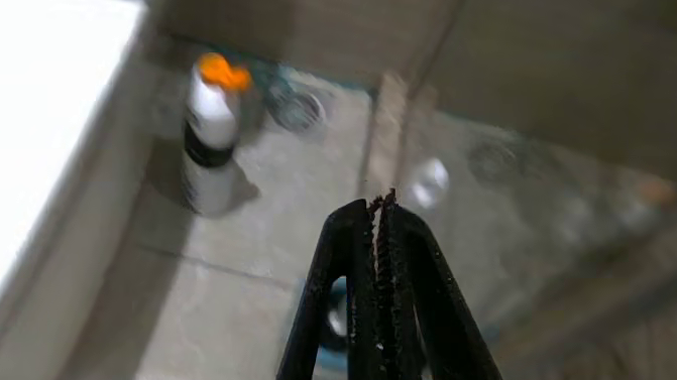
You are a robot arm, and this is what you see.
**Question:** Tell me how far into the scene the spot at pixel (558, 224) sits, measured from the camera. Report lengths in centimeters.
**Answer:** 100.4

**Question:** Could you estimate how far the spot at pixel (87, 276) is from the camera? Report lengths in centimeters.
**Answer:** 75.1

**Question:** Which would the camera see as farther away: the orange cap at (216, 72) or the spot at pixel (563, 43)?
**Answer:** spot at pixel (563, 43)

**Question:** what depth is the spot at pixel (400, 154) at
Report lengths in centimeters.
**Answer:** 96.3

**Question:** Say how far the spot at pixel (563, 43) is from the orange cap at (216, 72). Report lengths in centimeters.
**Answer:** 48.6

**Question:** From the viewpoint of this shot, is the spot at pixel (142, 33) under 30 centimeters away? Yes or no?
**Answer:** no

